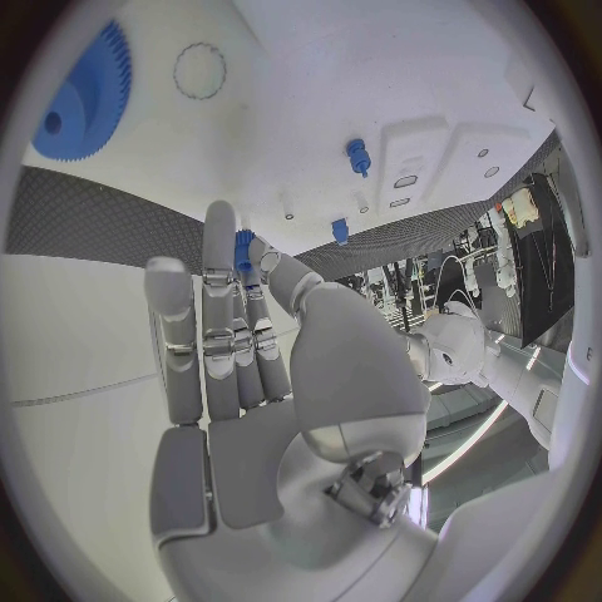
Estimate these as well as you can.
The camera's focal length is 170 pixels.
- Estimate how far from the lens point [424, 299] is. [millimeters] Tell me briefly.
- Roughly 3497 mm.
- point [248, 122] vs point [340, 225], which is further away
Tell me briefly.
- Point [340, 225] lies farther out.
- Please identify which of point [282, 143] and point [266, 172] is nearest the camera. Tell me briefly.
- It looks like point [282, 143] is nearer.
